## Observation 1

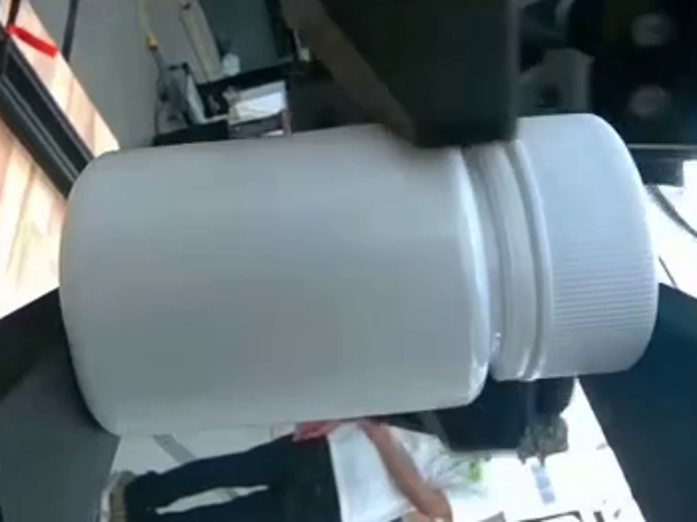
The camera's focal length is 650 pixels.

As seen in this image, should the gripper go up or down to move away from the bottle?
down
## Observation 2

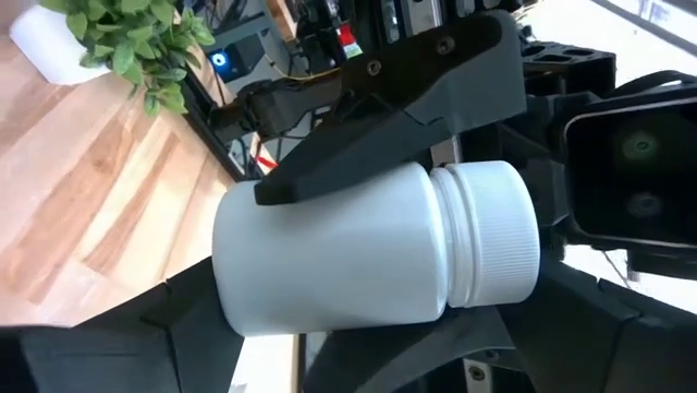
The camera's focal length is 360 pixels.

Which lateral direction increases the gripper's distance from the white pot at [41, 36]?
right
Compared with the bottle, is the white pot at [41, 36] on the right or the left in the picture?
left
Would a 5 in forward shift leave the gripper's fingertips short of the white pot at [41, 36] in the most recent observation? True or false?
True
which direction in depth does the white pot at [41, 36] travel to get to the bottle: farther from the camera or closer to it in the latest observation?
closer
